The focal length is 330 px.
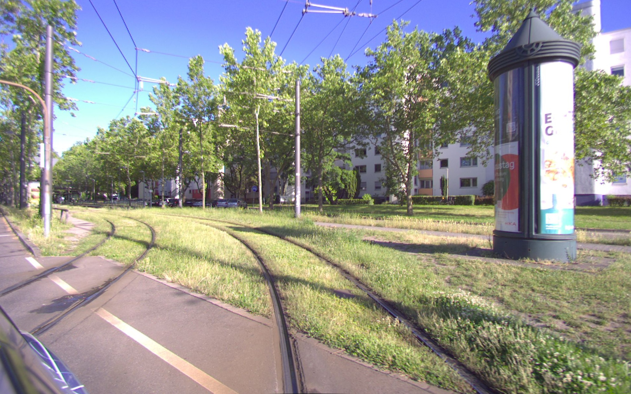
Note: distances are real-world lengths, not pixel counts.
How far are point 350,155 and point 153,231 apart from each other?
137 ft

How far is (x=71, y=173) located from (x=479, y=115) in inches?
3288

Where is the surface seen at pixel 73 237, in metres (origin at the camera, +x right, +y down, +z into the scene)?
(-7.99, 1.36, 11.04)

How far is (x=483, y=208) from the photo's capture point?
30.1 meters

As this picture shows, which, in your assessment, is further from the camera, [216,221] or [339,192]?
[339,192]

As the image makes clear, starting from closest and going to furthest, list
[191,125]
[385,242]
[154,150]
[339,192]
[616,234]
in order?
[385,242], [616,234], [191,125], [154,150], [339,192]

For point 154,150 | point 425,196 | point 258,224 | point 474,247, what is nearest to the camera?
point 474,247

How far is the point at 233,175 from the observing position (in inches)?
2456

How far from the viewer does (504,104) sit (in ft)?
23.5

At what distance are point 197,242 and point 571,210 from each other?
8656 mm

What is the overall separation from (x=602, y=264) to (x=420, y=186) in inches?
1732

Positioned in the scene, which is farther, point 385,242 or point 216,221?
point 216,221

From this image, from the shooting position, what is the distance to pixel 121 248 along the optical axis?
8.67m

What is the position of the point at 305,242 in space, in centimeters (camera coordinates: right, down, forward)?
(-14, 132, 964)

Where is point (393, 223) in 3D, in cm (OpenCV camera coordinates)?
(380, 122, 1507)

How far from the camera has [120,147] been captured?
147ft

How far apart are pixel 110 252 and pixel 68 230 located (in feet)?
19.5

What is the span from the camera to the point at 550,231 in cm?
648

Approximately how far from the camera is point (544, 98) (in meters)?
6.57

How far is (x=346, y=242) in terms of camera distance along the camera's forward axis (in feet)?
28.2

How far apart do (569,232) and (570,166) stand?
51.1 inches

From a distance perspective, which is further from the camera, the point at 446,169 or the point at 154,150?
the point at 154,150

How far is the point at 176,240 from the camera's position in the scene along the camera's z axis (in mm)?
9551
